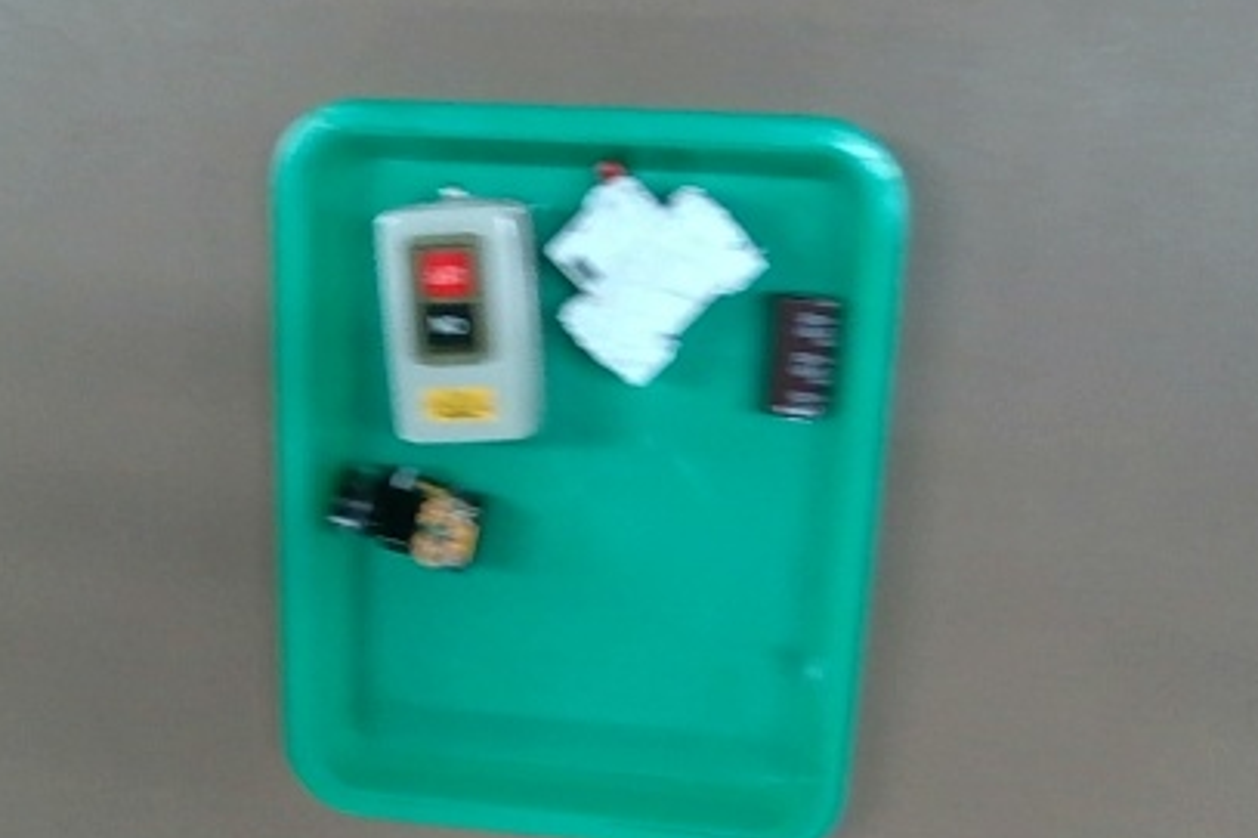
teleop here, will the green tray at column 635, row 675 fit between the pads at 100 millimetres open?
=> No
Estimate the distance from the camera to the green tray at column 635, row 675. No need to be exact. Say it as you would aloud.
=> Five hundred seventy-three millimetres
